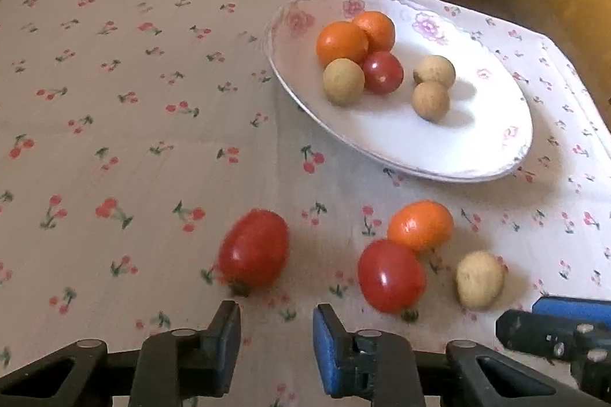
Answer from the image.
How far off is the tan round fruit at pixel (481, 279) from whoever took this picture?
Options: 102 mm | 198 mm
198 mm

Estimate how far the tan round fruit at pixel (481, 279) lies from the red tomato at pixel (253, 249) in the physical scene.
Options: 114 mm | 164 mm | 79 mm | 237 mm
114 mm

teleop here, will the red tomato at pixel (253, 249) fit between the pads at 17 mm open?
Options: Yes | No
No

